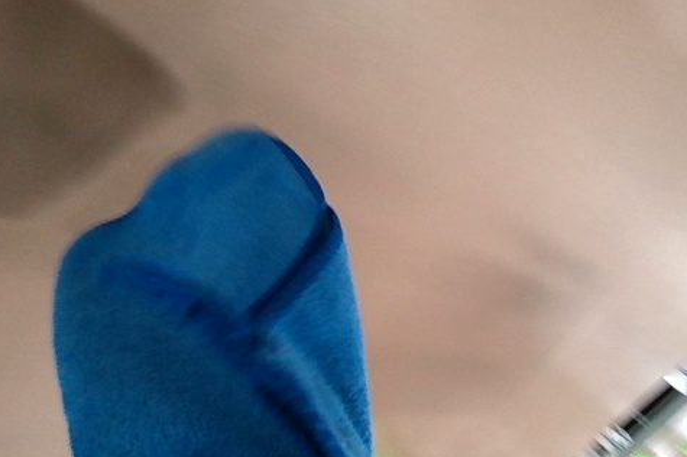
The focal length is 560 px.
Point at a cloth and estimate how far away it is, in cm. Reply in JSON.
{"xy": [208, 331], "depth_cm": 18.0}
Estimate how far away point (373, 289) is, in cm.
60.1
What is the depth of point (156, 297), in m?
0.191
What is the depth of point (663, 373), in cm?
151.2
